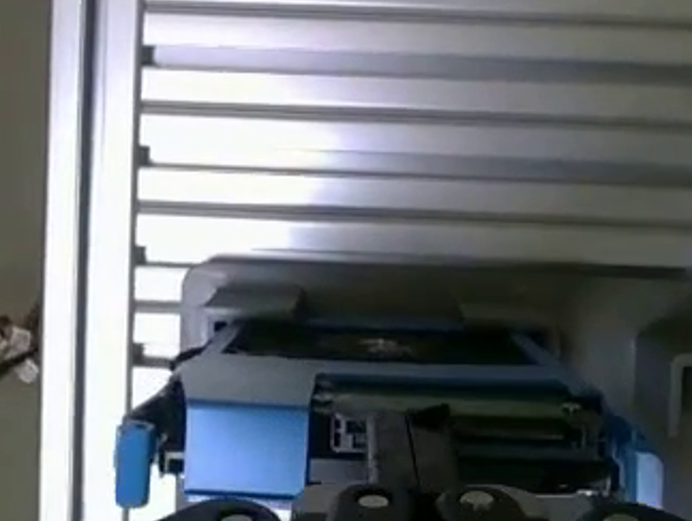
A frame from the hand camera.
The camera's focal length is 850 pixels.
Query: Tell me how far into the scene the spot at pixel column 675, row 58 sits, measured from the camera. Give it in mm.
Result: roughly 334 mm
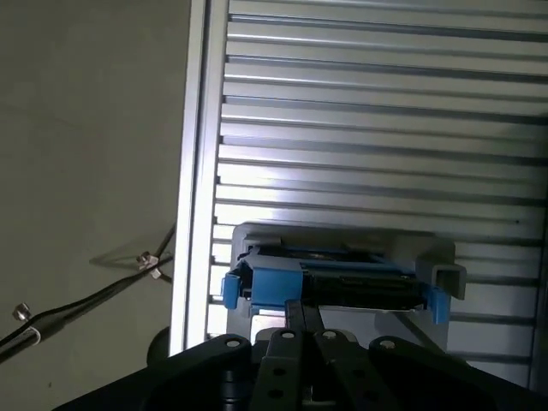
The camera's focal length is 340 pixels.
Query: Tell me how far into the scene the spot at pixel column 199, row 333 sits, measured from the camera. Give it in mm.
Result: roughly 342 mm
